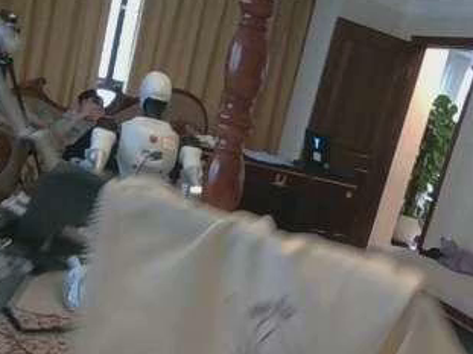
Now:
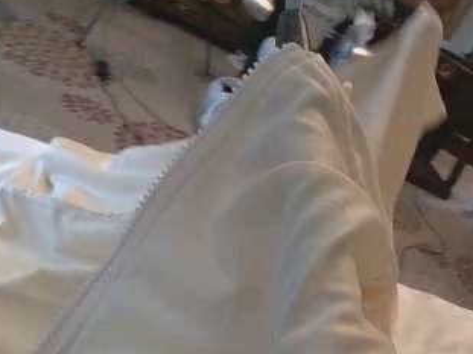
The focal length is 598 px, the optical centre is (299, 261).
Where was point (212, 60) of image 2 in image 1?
hidden
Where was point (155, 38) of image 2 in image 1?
hidden
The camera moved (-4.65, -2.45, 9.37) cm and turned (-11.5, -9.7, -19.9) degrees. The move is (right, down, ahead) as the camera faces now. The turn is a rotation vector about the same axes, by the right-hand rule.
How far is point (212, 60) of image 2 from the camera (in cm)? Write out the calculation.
In image 1: hidden, so can't triangulate
Estimated depth ≈ 369.2 cm
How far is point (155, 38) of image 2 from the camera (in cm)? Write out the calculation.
In image 1: hidden, so can't triangulate
Estimated depth ≈ 344.9 cm
